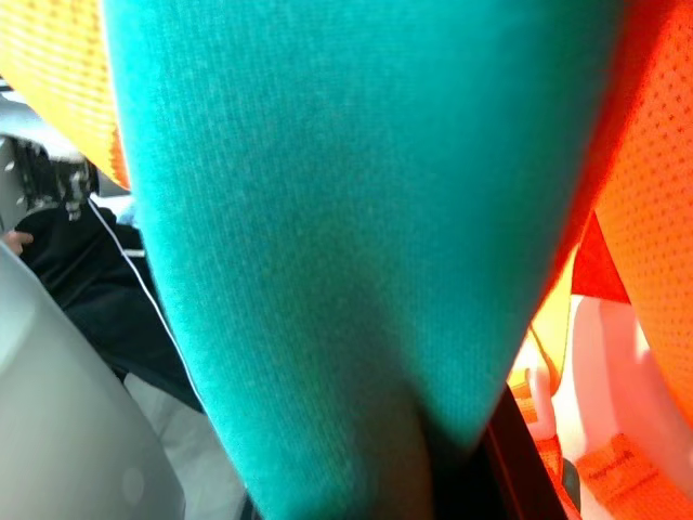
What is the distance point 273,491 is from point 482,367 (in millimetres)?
33

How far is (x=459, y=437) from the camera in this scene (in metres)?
0.061

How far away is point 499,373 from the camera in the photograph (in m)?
0.059

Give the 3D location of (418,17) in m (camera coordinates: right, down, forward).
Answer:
(0.008, -0.025, 0.044)

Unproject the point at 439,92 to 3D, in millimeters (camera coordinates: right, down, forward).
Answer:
(11, -18, 46)

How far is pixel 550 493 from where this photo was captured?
0.199 feet

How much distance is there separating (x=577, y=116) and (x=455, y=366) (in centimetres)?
3.5

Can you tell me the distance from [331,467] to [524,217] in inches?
1.58

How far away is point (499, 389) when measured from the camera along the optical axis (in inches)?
2.40

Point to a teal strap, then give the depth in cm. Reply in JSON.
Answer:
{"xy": [325, 217], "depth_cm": 4.9}

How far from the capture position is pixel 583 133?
2.11 inches

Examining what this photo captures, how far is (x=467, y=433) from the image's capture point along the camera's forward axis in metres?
0.061

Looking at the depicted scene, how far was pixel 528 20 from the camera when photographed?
0.150 ft

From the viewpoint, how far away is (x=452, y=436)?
0.061 m
